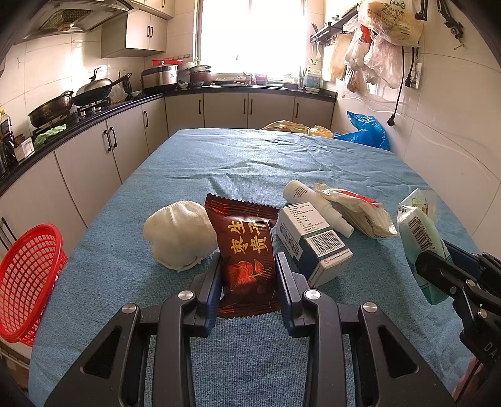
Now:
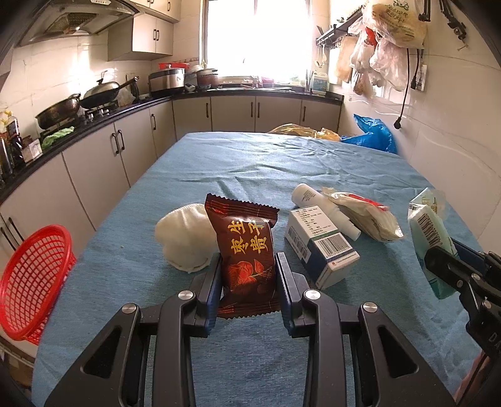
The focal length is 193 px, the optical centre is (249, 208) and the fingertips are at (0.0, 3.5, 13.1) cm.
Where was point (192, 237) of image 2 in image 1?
[181, 234]
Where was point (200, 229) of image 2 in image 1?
[189, 227]
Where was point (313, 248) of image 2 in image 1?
[305, 246]
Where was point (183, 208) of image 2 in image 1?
[172, 205]
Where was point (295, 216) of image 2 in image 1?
[286, 213]
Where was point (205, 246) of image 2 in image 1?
[195, 244]
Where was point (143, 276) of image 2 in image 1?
[133, 275]
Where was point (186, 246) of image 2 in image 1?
[175, 244]
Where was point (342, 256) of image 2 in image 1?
[335, 254]
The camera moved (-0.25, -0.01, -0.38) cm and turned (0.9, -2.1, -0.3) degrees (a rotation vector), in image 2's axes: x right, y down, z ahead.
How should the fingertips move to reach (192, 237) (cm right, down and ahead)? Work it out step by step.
Same point in image 1: (181, 234)
Lens distortion: small
With the camera's turn undone = (181, 234) rotated by (-0.9, 2.1, 0.3) degrees = (189, 236)
Shift in x = 189 - 192 = -3 px, too small to triangulate
Depth by eye ≈ 14.6 cm
Right of the camera ≈ -4.5 cm
Down from the camera ≈ 2.3 cm
From the fingertips = (right, down, depth) - fingertips = (-4.5, 2.3, 14.6) - (0.0, 3.5, 13.1) = (-4.5, -1.2, 1.5) cm
If I closed now, would that point be between the fingertips? no
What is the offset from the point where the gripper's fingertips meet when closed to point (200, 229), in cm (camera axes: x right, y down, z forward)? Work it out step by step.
Same point in image 1: (189, 227)
Lens distortion: small
With the camera's turn undone = (189, 227) rotated by (-0.9, 2.1, 0.3) degrees = (196, 230)
Shift in x = 196 - 200 = -4 px, too small to triangulate
Depth by eye ≈ 15.0 cm
Right of the camera = (x - centre x) · depth / focal length = (200 - 249) · 15.0 / 193 = -3.8 cm
Down from the camera = (y - centre y) · depth / focal length = (229 - 208) · 15.0 / 193 = 1.6 cm
From the fingertips = (right, down, depth) - fingertips = (-3.8, 1.6, 15.0) - (0.0, 3.5, 13.1) = (-3.8, -1.9, 1.9) cm
If I closed now, would that point be between the fingertips? no
